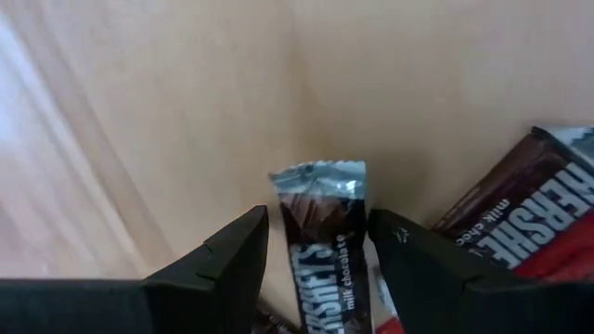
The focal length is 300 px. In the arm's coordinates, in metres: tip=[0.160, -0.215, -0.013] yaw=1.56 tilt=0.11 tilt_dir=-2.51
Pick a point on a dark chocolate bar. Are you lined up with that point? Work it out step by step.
Dark chocolate bar: at (324, 242)
Going straight down, the gripper lands at: (326, 221)
Error right in the image ≈ -0.001 m
Error up in the image ≈ -0.001 m
Image right, in the arm's axes = (cos(yaw), sin(yaw)) = (cos(1.56), sin(1.56)) = (0.011, 1.000)
Image up, in the arm's axes = (-sin(yaw), cos(yaw)) = (-1.000, 0.011)
Move = error right · image right + error up · image up = -0.001 · (0.011, 1.000) + (-0.001) · (-1.000, 0.011) = (0.001, -0.001) m
Goal = tip + move = (0.160, -0.215) + (0.001, -0.001) = (0.161, -0.216) m
Length of the move = √(0.001² + (-0.001)²) = 0.001 m
Lined up (within 0.02 m)? 0.001 < 0.02, so yes
